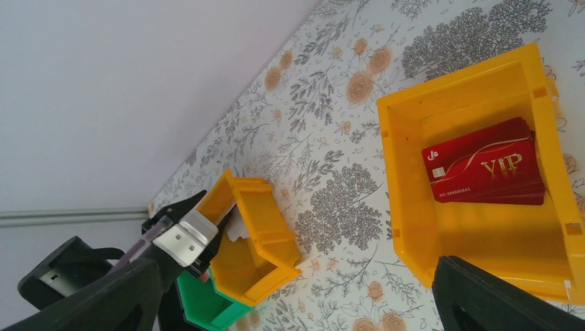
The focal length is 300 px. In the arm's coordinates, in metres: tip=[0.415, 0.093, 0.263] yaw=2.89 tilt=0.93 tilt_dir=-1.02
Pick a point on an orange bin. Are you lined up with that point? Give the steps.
Orange bin: at (521, 241)
Where the gripper would land if it went straight down: (493, 231)
Error right in the image ~ 0.019 m
Error up in the image ~ -0.007 m
Image right, in the arm's axes = (cos(yaw), sin(yaw)) = (cos(2.89), sin(2.89)) = (-0.969, 0.249)
Image up, in the arm's axes = (-sin(yaw), cos(yaw)) = (-0.249, -0.969)
Move = error right * image right + error up * image up = 0.019 * (-0.969, 0.249) + (-0.007) * (-0.249, -0.969) = (-0.017, 0.012) m
Goal = tip + move = (0.415, 0.093) + (-0.017, 0.012) = (0.398, 0.105) m
Distance to move = sqrt((-0.017)**2 + 0.012**2) = 0.021 m
Lined up (within 0.02 m)? 0.021 >= 0.02, so no
